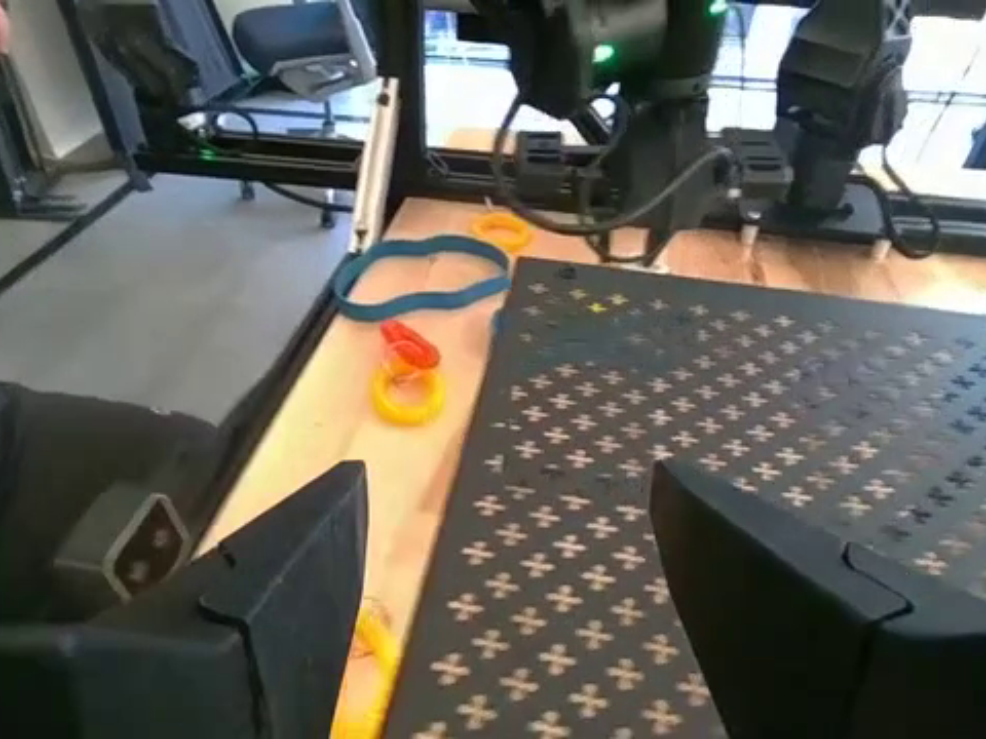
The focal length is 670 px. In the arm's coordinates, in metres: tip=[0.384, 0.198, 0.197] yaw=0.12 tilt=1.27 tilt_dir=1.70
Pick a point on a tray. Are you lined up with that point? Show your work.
Tray: at (775, 452)
Spot straight below the gripper: (517, 692)
Offset right in the picture ≈ 0.085 m
Offset up in the picture ≈ 0.073 m
Picture right, in the arm's axes = (cos(yaw), sin(yaw)) = (cos(0.12), sin(0.12)) = (0.993, 0.120)
Picture up, in the arm's axes = (-sin(yaw), cos(yaw)) = (-0.120, 0.993)
Move = offset right × picture right + offset up × picture up = 0.085 × (0.993, 0.120) + 0.073 × (-0.120, 0.993) = (0.076, 0.083) m
New position = tip + move = (0.384, 0.198) + (0.076, 0.083) = (0.460, 0.281) m
Length of the move = √(0.076² + 0.083²) = 0.113 m
Lined up (within 0.02 m)? 0.113 ≥ 0.02, so no
